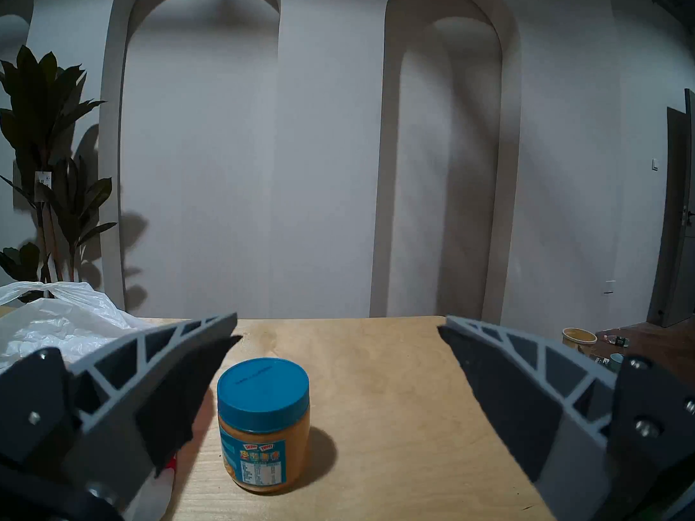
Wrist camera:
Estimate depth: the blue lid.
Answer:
23.0 cm
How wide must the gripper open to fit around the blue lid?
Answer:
6.9 cm
